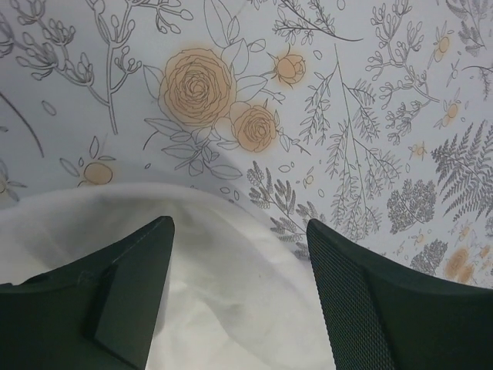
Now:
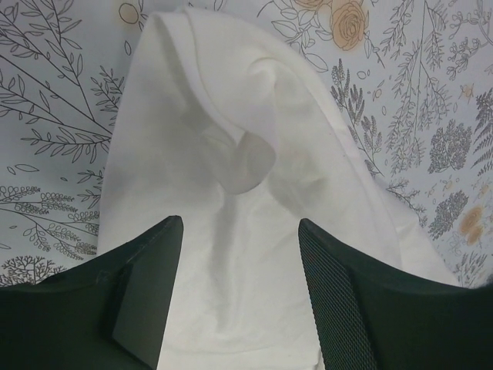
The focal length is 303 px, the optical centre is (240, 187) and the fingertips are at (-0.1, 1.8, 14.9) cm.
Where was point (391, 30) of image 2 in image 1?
[309, 119]
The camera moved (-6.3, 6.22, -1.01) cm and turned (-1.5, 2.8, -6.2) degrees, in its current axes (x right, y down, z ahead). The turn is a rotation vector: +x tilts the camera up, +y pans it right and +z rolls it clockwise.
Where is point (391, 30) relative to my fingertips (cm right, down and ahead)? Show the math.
In image 1: (309, 119)
Lens distortion: small
With the camera's turn undone = (309, 119) rotated by (1.5, -2.8, 6.2) degrees = (301, 118)
Shift in x = 301 − 391 = -90 px
Pixels from centre = 301 − 240 = 61 px
Depth = (focal length × move right − pixels from centre × move ahead) ÷ shift = (303 × (-6.3) − 61 × (-1.01)) ÷ (-90) = (-1908.9 − (-61.61)) ÷ (-90) = -1847.29 ÷ (-90) = 20.5 cm
Right of the camera ≈ 10.3 cm
Down from the camera ≈ -10.7 cm
Offset = (right, down, depth) − fingertips = (10.3, -10.7, 20.5) − (-0.1, 1.8, 14.9) = (10.4, -12.5, 5.6) cm
Would closing now pinch that exact spot? no
